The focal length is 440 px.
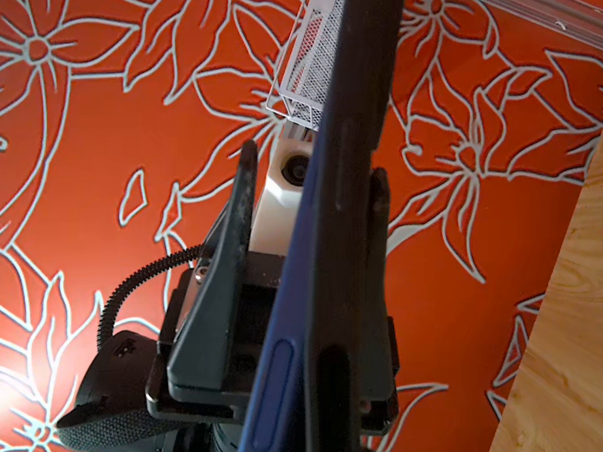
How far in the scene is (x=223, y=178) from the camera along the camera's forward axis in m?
0.698

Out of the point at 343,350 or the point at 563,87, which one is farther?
the point at 563,87

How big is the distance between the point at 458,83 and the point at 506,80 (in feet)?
0.249

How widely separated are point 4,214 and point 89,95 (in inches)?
8.60

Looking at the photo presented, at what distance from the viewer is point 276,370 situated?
3.29 inches

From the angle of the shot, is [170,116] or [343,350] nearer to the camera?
[343,350]

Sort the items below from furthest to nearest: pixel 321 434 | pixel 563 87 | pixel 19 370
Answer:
pixel 19 370, pixel 563 87, pixel 321 434

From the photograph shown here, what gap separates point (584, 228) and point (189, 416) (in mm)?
576

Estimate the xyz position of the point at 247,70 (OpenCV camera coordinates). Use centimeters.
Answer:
(-8.1, -22.8, 69.6)

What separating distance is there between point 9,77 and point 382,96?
2.654 ft

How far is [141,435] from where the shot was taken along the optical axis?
230 mm

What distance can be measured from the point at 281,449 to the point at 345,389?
1.5 cm

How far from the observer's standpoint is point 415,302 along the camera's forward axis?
676 millimetres

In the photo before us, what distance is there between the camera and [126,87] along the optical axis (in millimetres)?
711

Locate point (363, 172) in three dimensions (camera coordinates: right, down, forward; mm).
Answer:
(13, -10, 88)

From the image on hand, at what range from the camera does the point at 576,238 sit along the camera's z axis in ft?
1.854

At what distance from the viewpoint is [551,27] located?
0.651 m

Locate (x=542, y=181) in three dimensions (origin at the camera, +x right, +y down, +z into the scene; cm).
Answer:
(37.9, -6.5, 65.7)

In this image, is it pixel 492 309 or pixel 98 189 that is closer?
pixel 492 309

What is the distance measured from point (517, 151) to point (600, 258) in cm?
21.8

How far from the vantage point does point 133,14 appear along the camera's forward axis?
27.98 inches

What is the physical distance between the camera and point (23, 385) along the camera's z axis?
725 mm

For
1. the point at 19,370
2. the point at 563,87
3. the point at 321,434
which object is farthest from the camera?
the point at 19,370
